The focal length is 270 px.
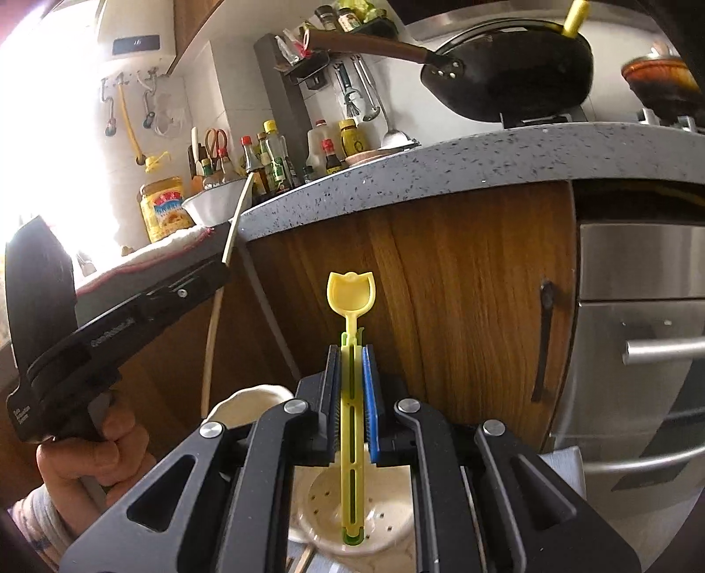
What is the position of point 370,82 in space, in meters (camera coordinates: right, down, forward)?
(0.063, -0.631, 0.652)

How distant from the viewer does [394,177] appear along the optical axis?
0.725ft

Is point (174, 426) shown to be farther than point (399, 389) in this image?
Yes

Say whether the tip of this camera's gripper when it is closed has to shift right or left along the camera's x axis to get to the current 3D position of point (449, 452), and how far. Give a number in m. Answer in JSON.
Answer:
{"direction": "right", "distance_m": 0.025}

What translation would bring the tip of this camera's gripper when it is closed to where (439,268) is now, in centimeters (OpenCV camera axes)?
(9.0, -5.8, 13.8)

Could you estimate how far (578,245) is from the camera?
0.173m

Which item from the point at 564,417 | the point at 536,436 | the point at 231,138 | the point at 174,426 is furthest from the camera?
the point at 231,138

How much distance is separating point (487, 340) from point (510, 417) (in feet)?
0.437

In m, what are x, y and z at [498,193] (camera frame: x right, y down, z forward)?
(0.129, -0.083, 0.200)

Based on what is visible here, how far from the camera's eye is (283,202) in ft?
1.018

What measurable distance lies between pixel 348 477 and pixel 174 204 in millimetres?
847

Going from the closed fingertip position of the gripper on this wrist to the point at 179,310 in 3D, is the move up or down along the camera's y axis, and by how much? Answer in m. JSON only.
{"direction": "up", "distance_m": 0.024}

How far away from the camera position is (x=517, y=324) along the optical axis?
238 millimetres

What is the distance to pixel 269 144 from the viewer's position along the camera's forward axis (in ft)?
2.107

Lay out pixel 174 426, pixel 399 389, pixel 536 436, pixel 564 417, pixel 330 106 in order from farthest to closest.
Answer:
1. pixel 330 106
2. pixel 174 426
3. pixel 536 436
4. pixel 564 417
5. pixel 399 389

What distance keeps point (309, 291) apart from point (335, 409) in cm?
32.3

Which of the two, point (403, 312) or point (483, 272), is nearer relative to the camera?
point (483, 272)

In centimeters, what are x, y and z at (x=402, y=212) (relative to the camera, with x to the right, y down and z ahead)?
(5.3, -7.7, 26.2)

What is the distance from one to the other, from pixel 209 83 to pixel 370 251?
93.6cm

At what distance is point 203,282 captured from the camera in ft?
0.501

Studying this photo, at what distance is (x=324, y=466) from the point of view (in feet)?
0.218

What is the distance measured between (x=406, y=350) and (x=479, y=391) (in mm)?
113

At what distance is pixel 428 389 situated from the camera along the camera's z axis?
351 millimetres

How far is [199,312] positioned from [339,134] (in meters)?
0.703

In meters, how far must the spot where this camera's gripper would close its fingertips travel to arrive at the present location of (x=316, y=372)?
0.393

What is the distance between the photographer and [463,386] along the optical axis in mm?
313
